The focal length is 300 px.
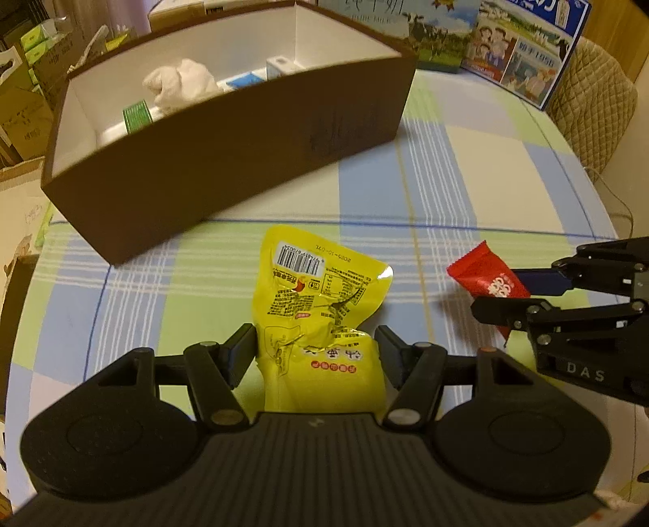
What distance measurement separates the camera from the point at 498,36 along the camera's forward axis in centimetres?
37.3

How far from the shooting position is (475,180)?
31.5 cm

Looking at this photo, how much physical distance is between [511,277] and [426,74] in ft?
1.43

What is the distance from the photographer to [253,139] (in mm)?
224

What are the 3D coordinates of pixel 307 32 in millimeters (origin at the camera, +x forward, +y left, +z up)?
(351, 15, 331)

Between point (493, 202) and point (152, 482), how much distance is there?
36.5 cm

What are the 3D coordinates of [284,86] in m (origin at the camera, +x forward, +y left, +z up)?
(0.196, 0.024, 0.127)

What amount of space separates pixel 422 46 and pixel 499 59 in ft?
0.57

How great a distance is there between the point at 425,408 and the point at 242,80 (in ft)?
1.51

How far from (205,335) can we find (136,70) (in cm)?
35.1

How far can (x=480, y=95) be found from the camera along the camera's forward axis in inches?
16.71

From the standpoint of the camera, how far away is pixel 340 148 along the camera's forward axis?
0.30 m

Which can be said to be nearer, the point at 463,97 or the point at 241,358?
the point at 241,358

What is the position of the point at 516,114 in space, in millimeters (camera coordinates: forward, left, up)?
(410, -357, 260)

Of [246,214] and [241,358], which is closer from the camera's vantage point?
[241,358]

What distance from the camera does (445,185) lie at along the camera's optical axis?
0.31 metres

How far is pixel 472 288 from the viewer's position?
0.575ft

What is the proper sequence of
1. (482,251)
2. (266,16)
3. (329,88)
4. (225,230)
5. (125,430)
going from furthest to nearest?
(266,16) > (225,230) > (329,88) > (482,251) > (125,430)

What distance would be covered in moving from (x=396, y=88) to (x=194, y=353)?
0.944 feet

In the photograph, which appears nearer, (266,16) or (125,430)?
(125,430)

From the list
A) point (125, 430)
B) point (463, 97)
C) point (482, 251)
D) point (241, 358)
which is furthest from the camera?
point (463, 97)

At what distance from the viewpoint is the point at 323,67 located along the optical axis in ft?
0.66

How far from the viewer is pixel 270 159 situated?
0.836ft
